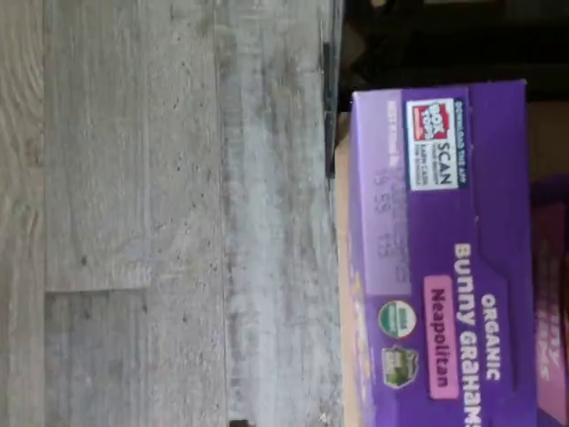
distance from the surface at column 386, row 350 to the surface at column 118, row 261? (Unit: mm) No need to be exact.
327 mm or so.
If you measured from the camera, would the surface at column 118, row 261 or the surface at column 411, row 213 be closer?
Pretty sure it's the surface at column 411, row 213.
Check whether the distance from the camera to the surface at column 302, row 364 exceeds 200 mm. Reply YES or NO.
YES.
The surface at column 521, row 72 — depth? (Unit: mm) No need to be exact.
Approximately 290 mm.
